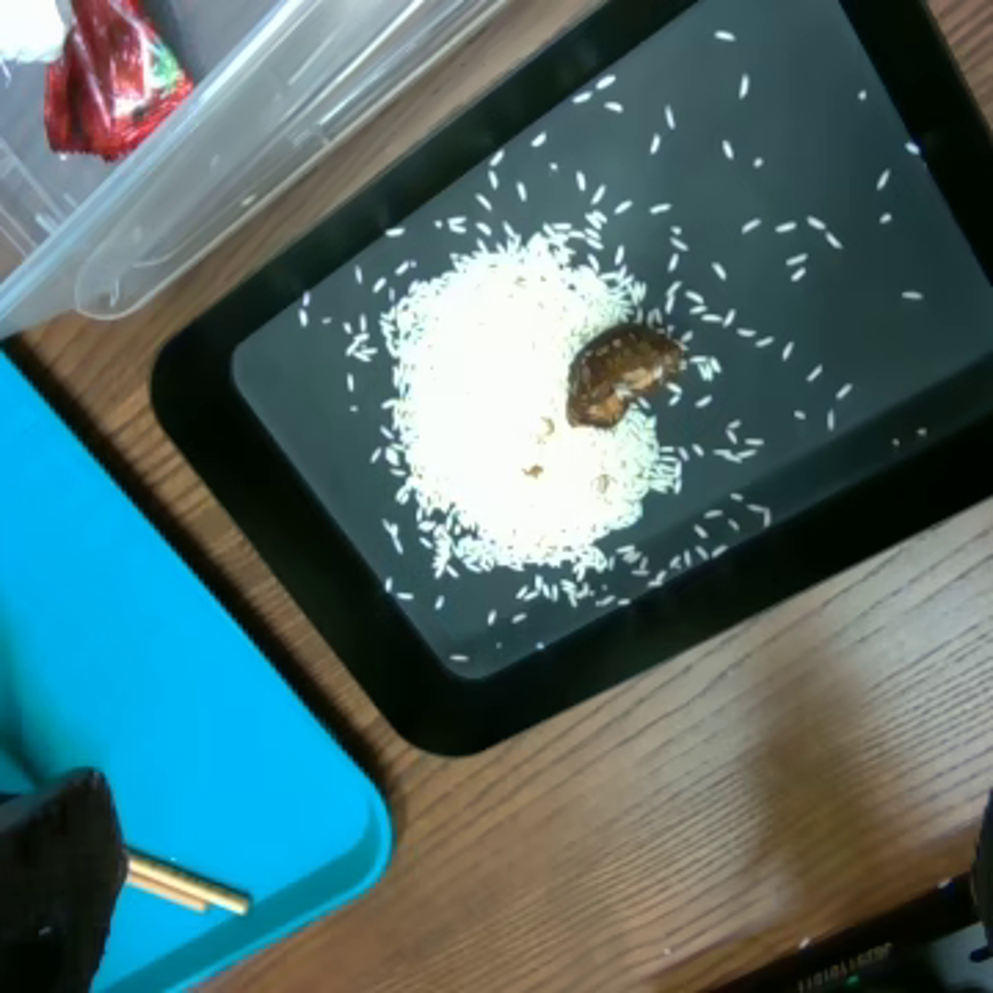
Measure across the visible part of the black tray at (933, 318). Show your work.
True size ≈ 19.8 cm
Edges: (484, 99), (747, 612)
Size in pixels = √((747 − 484)² + (612 − 99)²) = 576 px
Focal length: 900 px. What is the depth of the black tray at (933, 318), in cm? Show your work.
Distance = focal length × true size / size in pixels = 900 × 19.8 / 576 = 30.9 cm
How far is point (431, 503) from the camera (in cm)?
34.8
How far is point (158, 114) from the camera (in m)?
0.301
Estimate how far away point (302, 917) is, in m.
0.419
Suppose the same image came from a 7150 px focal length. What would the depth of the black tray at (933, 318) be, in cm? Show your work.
Distance = focal length × true size / size in pixels = 7150 × 19.8 / 576 = 245.8 cm
